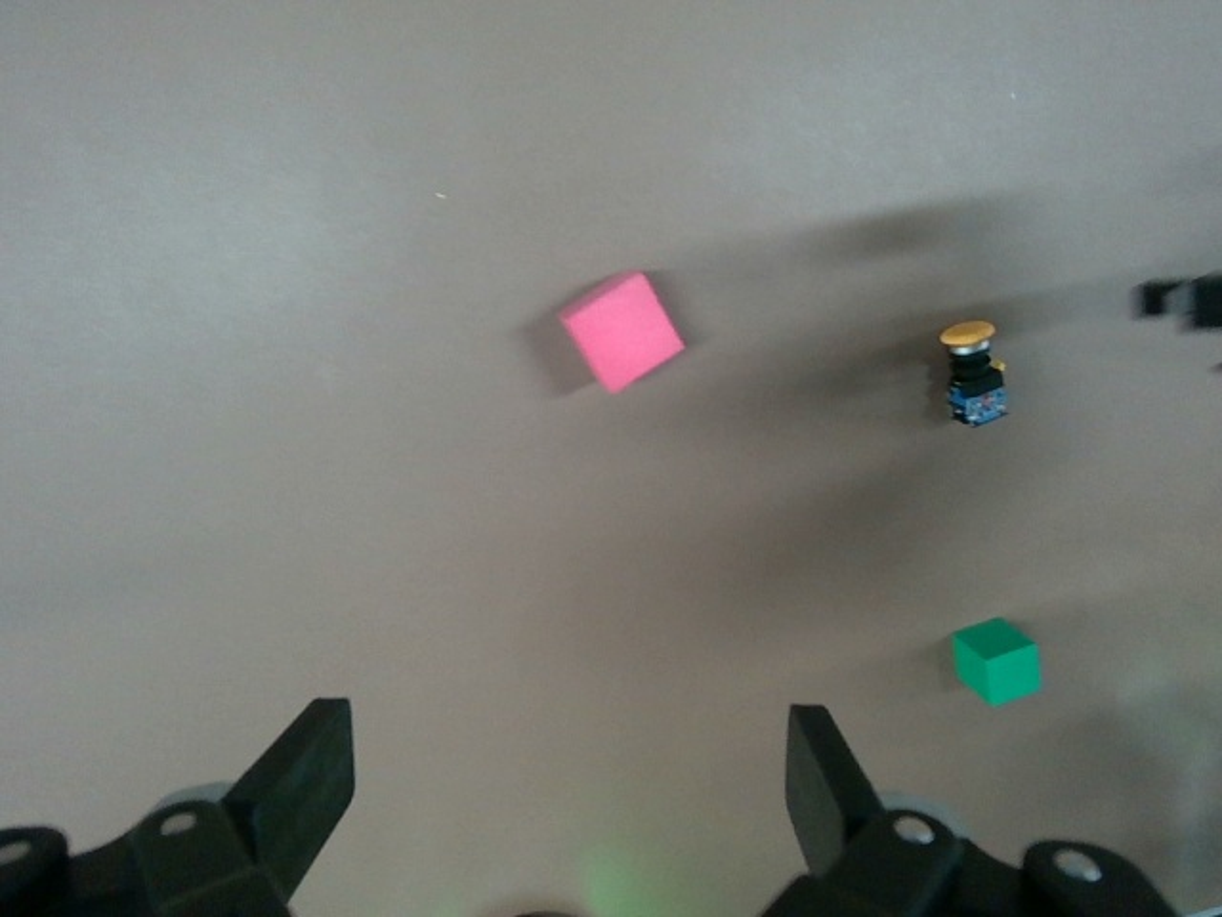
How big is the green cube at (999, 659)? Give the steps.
Actual span ≈ 6.9 cm
Edge pixels: (959, 673), (1037, 647)
Span in pixels = sqrt((1037 - 959)^2 + (673 - 647)^2) = 82 px
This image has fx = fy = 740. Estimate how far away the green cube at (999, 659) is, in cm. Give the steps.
Distance = focal length * actual span / span in pixels = 740 * 6.9 / 82 = 62.3 cm
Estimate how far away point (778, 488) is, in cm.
61.1
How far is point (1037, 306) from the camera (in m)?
0.605
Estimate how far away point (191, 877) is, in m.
0.095
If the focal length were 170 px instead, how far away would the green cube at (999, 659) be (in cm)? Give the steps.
Distance = focal length * actual span / span in pixels = 170 * 6.9 / 82 = 14.3 cm
